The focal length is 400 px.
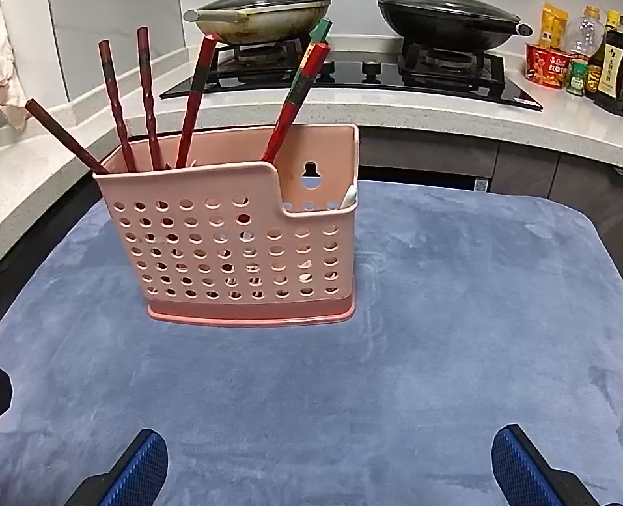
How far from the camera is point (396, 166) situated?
69.1cm

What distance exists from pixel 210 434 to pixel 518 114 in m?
0.68

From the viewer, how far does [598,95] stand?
0.78 meters

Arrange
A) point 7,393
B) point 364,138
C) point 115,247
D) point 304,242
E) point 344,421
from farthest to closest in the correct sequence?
point 364,138, point 115,247, point 304,242, point 344,421, point 7,393

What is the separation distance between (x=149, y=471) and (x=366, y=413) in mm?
191

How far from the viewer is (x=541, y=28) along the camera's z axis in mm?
902

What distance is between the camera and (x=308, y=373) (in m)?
0.29

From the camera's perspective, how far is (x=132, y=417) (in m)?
0.26

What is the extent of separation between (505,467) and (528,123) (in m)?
0.65

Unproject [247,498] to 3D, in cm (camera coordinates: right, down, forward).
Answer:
(-4.2, 14.9, 21.3)

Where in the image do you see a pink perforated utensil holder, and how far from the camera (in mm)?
(237, 249), 282 mm

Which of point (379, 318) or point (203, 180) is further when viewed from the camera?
point (379, 318)

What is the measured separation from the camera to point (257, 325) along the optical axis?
0.33 m

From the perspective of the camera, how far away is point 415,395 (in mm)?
266

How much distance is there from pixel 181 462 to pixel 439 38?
33.65 inches

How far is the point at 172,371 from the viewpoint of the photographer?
0.968ft

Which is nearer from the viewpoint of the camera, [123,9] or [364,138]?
[364,138]

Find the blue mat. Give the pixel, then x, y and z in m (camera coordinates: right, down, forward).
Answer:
(392, 372), at (0.059, 0.087, 0.283)

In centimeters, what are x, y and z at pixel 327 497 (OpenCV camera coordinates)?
(0.9, 14.7, 21.2)
